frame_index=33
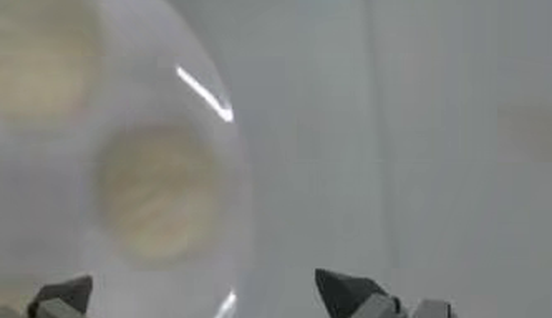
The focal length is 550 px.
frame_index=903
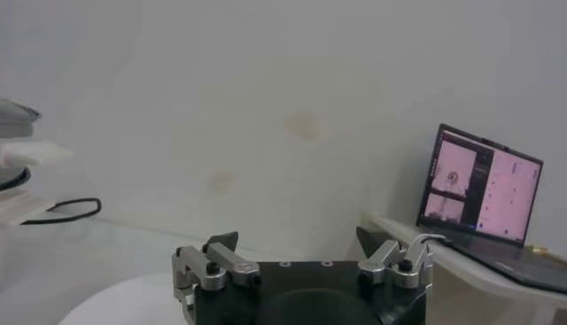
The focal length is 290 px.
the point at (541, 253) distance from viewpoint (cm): 75
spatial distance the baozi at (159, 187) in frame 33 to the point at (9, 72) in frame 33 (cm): 11
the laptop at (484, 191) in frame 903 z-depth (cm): 70
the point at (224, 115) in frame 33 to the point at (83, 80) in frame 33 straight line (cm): 10
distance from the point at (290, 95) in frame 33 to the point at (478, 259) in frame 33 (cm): 20
